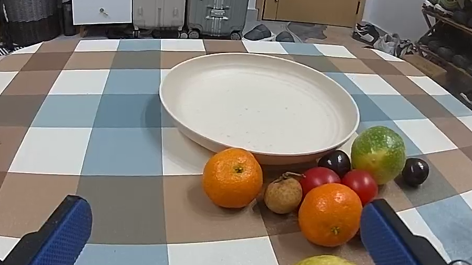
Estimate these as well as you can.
Is a small rightward camera yaw a good way to centre the green-orange passion fruit located at 378,155?

Yes.

If I want a cropped picture showing the green-orange passion fruit located at 378,155 without the brown longan, should I cut from the right or left side?

Left.

